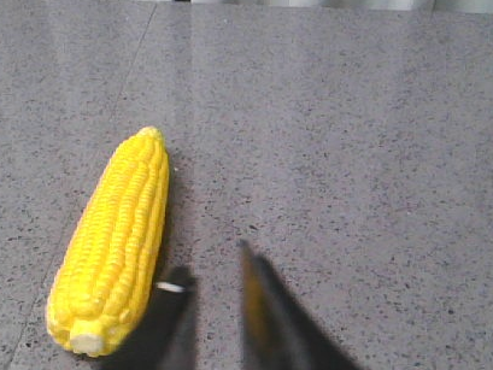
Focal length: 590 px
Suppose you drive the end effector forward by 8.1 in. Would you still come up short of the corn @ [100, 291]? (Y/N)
N
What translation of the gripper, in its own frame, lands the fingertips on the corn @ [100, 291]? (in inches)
2.3 in left; 3.8 in down; 5.8 in forward
